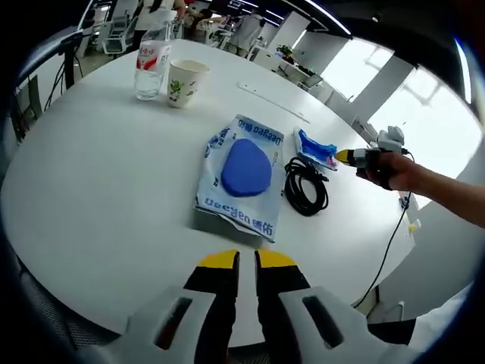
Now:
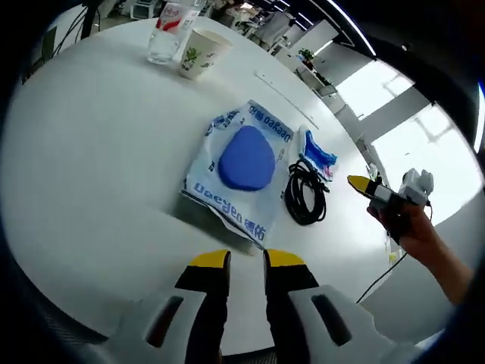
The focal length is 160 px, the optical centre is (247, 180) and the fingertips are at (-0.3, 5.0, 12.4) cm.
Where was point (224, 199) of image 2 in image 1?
[231, 207]
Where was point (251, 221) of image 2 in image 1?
[258, 220]
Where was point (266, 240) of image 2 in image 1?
[274, 234]
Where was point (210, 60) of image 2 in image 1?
[193, 88]
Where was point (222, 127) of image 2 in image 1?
[217, 145]
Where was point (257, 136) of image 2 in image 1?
[250, 146]
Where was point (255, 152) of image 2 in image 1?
[251, 160]
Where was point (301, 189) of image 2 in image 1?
[299, 184]
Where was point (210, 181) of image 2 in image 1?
[216, 194]
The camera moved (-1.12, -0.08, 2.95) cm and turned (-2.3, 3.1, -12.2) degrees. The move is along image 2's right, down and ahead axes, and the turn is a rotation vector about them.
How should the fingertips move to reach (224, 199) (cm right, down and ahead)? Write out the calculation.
Match in image 1: (231, 207)
Lens distortion: small
Without the rotation = (231, 207) rotated by (2.3, -3.1, 12.2) degrees = (218, 196)
Shift in x = 218 − 224 = -6 px, too small to triangulate
Depth by eye ≈ 14.9 cm
Right of the camera = (x − centre x) × depth ÷ focal length = (224 − 247) × 14.9 ÷ 160 = -2.1 cm
Down from the camera = (y − centre y) × depth ÷ focal length = (199 − 180) × 14.9 ÷ 160 = 1.8 cm
Offset = (right, down, depth) − fingertips = (-2.1, 1.8, 14.9) − (-0.3, 5.0, 12.4) = (-1.8, -3.2, 2.5) cm
Would closing now pinch that exact spot? no
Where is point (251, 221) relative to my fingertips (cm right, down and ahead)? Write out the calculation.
Match in image 1: (258, 220)
Lens distortion: too large to triangulate
Depth by eye ≈ 16.3 cm
Right of the camera = (x − centre x) × depth ÷ focal length = (251 − 247) × 16.3 ÷ 160 = 0.4 cm
Down from the camera = (y − centre y) × depth ÷ focal length = (221 − 180) × 16.3 ÷ 160 = 4.2 cm
Offset = (right, down, depth) − fingertips = (0.4, 4.2, 16.3) − (-0.3, 5.0, 12.4) = (0.7, -0.8, 3.9) cm
Would closing now pinch that exact spot? no
